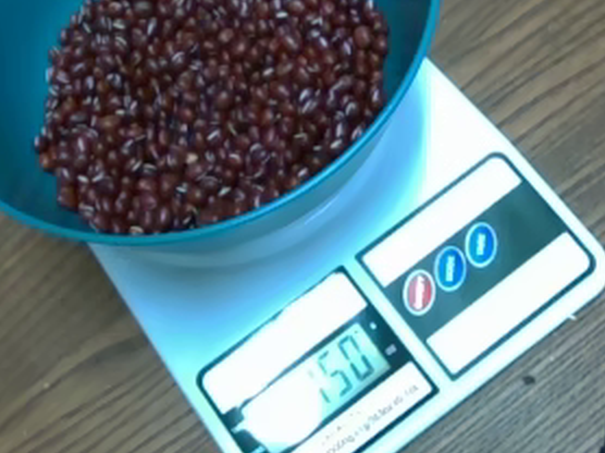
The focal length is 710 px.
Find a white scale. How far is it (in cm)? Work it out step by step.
Pixel: (329, 332)
Edges: (185, 393), (528, 164)
Apparent size = sqrt((528 - 185)**2 + (393 - 164)**2) = 412 px
Real size ~ 15.2 cm
Distance from the camera = focal length * real size / apparent size = 710 * 15.2 / 412 = 26.2 cm
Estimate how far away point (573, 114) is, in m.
0.288
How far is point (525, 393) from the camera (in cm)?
25.6
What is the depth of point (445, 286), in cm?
25.5
